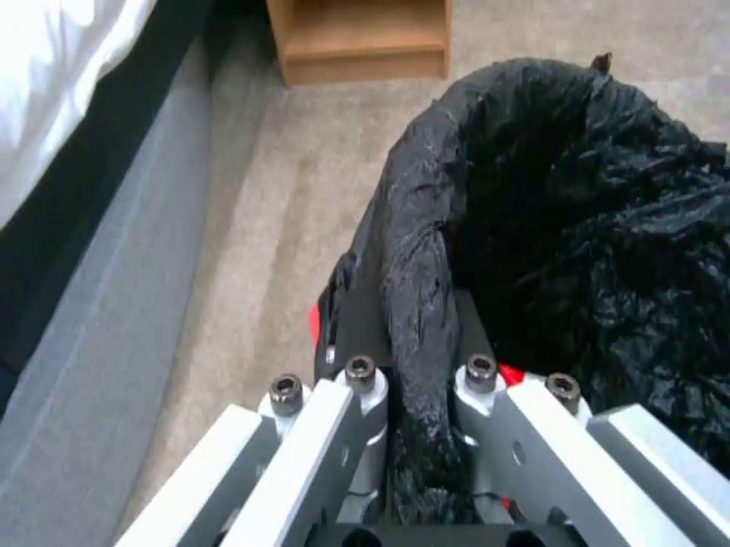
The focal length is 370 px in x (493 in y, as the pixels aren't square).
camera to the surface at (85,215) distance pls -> around 45.4cm
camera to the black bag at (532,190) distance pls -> around 17.5cm
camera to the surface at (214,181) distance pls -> around 78.3cm
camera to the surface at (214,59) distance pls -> around 101.4cm
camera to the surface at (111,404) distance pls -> around 46.4cm
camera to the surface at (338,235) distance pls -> around 67.5cm
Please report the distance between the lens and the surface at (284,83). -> around 92.6cm
